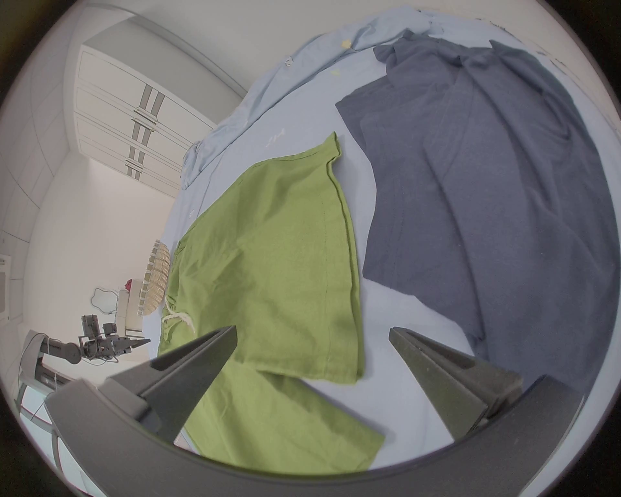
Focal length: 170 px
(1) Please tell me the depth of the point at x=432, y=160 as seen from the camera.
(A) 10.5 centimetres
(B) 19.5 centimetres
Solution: A
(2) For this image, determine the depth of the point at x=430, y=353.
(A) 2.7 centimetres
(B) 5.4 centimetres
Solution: B
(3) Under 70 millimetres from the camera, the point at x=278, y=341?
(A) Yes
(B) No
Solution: B
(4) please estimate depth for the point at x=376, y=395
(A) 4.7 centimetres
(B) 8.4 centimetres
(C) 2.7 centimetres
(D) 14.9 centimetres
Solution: B
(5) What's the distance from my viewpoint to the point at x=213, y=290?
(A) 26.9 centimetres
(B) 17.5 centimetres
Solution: B
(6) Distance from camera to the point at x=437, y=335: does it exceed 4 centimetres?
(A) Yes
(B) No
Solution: A
